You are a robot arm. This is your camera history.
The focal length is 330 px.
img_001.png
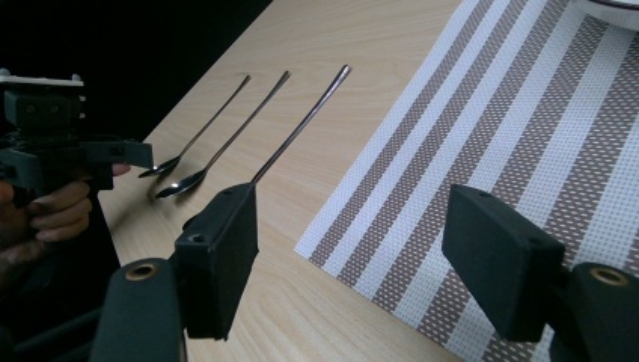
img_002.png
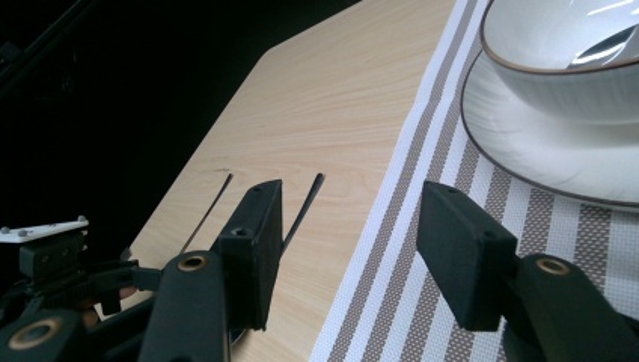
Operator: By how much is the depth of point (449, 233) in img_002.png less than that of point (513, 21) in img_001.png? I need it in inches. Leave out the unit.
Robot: 4.2
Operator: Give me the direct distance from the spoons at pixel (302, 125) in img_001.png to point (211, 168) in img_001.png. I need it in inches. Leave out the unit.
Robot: 4.4
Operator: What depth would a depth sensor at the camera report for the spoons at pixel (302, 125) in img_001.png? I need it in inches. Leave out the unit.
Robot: 10.4
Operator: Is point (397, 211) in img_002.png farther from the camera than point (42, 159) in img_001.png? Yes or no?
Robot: no
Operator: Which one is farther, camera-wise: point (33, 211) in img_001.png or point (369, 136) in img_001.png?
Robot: point (33, 211) in img_001.png
